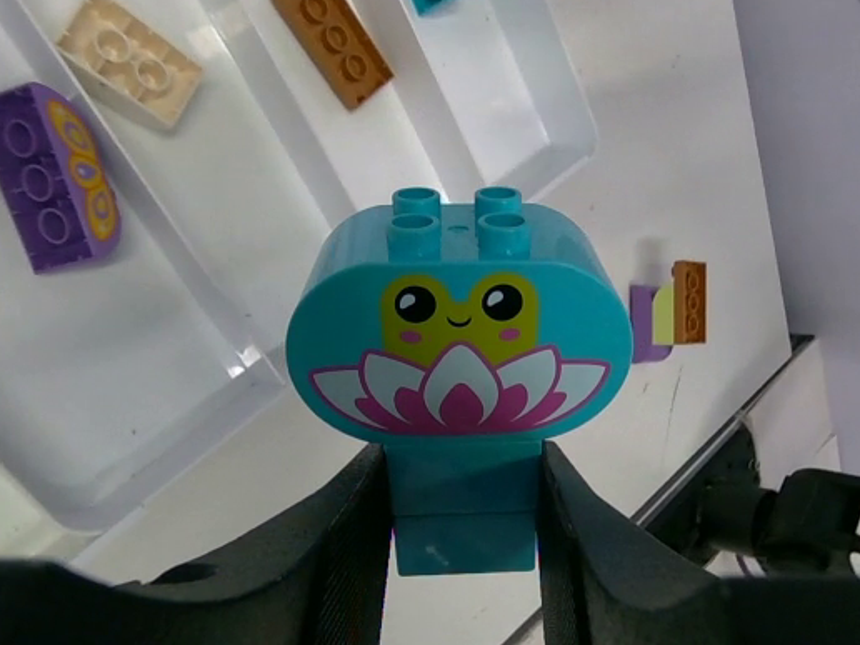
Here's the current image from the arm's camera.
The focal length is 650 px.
**If the purple lego at [37, 142] and the teal lego at [459, 334] are sorted by x with reverse=True, which ends up last, the teal lego at [459, 334] or the purple lego at [37, 142]?**
The purple lego.

**Going to the teal lego at [459, 334] after the purple lego at [37, 142], would the gripper head left or right?**
Right.

